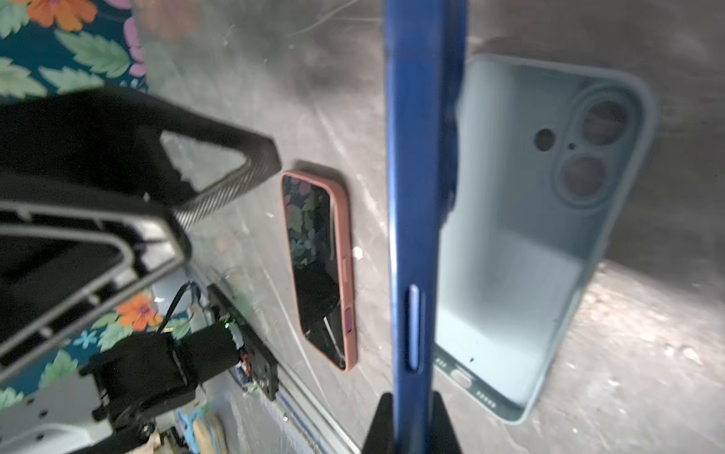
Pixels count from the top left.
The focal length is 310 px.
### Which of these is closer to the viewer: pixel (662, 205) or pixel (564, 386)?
Pixel (662, 205)

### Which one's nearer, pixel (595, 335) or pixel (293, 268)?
Pixel (595, 335)

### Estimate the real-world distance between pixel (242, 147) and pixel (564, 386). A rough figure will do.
0.17 m

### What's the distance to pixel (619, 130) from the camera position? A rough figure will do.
0.09 m

